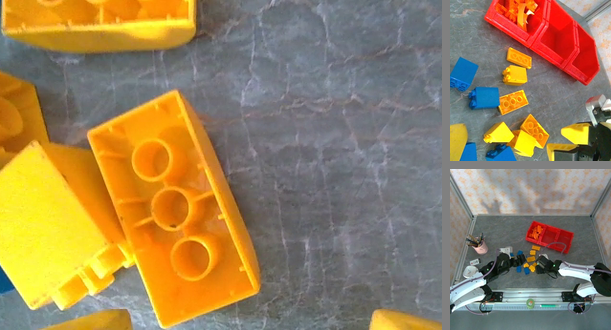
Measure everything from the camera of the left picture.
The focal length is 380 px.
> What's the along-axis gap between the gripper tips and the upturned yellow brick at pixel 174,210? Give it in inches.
1.3 inches.
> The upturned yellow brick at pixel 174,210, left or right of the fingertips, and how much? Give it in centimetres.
Left by 2.4 centimetres.
